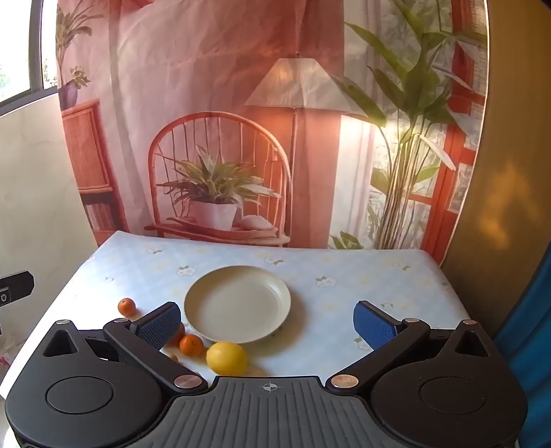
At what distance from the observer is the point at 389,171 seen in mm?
626

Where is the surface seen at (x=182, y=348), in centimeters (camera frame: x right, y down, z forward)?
(-14.8, 19.6, 37.2)

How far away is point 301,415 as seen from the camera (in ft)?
0.146

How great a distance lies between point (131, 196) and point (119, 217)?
10.0 centimetres

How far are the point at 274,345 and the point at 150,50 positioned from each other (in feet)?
2.356

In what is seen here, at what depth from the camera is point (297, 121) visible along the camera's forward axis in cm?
58.9

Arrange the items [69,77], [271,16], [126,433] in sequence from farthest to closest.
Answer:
[69,77], [271,16], [126,433]

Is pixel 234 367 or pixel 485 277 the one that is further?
pixel 485 277

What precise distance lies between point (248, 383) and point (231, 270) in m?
0.500

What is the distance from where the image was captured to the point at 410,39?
44.5cm

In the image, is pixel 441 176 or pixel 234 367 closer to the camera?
pixel 234 367

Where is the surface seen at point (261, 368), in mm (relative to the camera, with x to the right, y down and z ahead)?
(-21, 224, 371)

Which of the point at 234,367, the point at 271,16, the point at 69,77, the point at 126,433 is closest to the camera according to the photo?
the point at 126,433

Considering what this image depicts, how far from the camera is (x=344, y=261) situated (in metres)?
0.610

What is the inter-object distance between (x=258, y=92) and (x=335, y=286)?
1.512 ft

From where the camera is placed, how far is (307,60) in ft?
1.669

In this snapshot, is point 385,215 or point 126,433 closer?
point 126,433

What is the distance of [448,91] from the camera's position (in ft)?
1.589

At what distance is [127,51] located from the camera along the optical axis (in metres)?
0.510

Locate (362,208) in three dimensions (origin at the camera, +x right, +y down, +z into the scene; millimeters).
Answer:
(234, -43, 691)

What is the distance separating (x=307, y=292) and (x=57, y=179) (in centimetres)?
103.5

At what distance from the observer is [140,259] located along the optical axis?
60.7 centimetres

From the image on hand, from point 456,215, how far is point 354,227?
31.9cm
